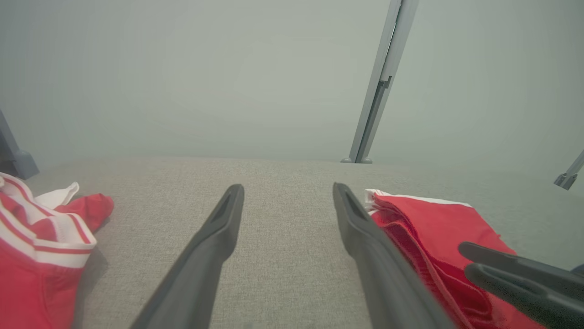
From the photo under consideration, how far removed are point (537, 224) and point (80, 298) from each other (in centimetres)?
55.4

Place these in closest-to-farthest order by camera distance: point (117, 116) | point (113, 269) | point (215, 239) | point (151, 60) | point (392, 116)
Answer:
1. point (215, 239)
2. point (113, 269)
3. point (151, 60)
4. point (117, 116)
5. point (392, 116)

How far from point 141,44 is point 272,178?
466mm

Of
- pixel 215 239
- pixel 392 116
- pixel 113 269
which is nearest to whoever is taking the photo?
pixel 215 239

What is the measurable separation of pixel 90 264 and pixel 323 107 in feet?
1.967

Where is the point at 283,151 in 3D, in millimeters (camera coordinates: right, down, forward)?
(-27, -70, 704)

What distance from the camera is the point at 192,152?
655 mm

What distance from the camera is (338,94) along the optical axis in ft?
2.098

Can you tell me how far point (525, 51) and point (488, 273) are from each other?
893 mm

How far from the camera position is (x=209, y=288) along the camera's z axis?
0.067 meters

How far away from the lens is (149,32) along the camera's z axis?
0.494 m

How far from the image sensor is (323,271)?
0.691 feet

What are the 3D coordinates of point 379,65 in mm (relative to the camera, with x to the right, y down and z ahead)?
(244, -304, 616)

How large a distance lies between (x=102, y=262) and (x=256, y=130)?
50.8 cm

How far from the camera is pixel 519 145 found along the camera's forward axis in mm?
806

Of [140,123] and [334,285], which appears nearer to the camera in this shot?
[334,285]

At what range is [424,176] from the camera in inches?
16.46

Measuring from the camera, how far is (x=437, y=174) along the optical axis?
0.435 m

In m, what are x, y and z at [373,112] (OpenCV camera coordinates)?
(0.256, -0.192, 0.695)

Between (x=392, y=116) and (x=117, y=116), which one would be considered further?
(x=392, y=116)

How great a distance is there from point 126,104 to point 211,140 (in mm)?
226

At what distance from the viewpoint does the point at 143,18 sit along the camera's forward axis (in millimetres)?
479
